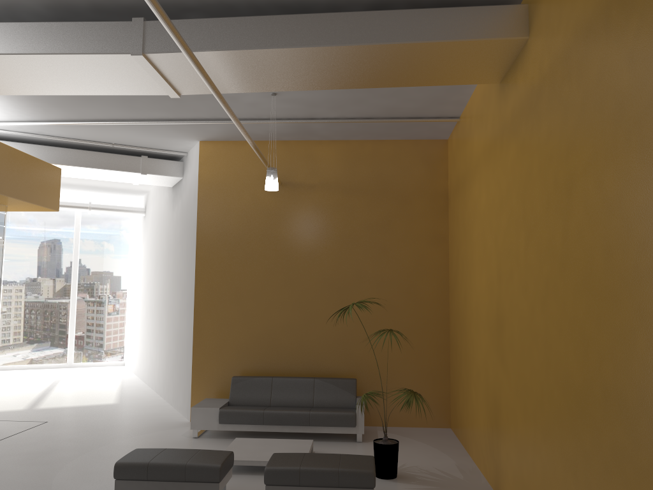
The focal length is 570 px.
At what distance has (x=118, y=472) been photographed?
5212 millimetres

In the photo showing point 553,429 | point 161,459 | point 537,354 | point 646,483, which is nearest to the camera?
point 646,483

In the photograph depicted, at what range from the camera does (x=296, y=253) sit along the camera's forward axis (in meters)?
9.02

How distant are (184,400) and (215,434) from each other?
145 centimetres

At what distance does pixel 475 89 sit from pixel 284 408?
4961mm

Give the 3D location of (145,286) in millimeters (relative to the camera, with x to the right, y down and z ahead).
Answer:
(-4297, 993, 13443)

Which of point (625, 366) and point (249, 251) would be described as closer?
point (625, 366)

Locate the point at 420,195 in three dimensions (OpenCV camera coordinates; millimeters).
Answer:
(1494, -785, 8984)

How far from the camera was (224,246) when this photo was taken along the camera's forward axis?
9094mm

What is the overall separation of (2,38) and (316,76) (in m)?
2.78

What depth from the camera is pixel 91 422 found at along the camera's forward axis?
8.77 meters

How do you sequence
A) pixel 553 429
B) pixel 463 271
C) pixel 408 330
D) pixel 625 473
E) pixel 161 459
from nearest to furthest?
pixel 625 473 → pixel 553 429 → pixel 161 459 → pixel 463 271 → pixel 408 330

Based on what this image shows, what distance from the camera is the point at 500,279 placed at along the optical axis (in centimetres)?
558

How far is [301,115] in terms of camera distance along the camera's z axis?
26.1 ft

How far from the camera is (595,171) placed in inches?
130

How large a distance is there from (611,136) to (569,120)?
684 millimetres

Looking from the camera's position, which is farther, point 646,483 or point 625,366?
point 625,366

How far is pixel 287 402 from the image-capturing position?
8.30 m

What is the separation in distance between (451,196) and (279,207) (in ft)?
8.90

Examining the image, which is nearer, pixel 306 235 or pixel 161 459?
pixel 161 459

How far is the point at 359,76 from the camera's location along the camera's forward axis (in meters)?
5.40

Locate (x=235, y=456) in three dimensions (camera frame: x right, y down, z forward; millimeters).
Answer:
(-1030, 2395, 6408)

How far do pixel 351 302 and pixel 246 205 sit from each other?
229 cm
